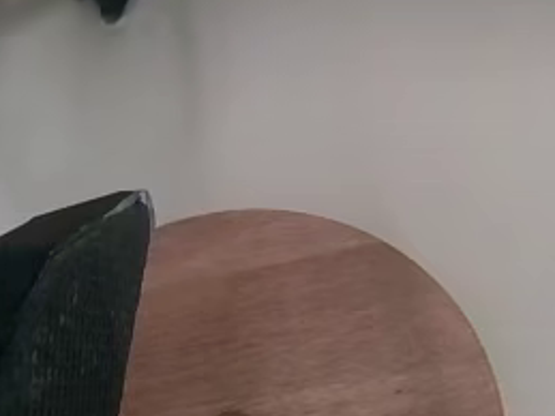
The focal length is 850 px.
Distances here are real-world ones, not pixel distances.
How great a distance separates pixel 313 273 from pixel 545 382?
0.07 m

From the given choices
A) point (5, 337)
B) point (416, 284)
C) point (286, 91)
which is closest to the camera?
point (5, 337)

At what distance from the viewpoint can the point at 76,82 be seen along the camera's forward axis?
337 mm

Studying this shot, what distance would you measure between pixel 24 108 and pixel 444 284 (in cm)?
17.5

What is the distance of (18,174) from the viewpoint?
0.31m

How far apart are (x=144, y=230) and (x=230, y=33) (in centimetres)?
25.3

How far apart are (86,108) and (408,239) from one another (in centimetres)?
13.5

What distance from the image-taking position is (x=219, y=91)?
1.066 ft

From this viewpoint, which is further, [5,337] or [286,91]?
[286,91]

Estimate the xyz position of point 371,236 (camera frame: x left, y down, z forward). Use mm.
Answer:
(-29, 9, 258)

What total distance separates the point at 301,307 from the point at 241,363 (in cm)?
2.3

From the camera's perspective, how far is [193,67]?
33.4 cm

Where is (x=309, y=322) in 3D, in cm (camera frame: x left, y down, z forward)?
(-1.0, 3.2, 24.4)

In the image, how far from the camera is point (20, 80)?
34.2 cm

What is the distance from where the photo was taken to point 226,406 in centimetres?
23.2

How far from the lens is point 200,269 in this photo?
258 millimetres

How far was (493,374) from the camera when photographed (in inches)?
9.01

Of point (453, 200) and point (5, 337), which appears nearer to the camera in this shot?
point (5, 337)

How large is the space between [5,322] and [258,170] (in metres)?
0.23

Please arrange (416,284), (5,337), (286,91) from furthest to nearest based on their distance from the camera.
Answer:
(286,91) > (416,284) > (5,337)

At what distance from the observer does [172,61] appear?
338 mm

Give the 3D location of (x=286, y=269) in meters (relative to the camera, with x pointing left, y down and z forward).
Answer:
(-0.003, 0.018, 0.255)
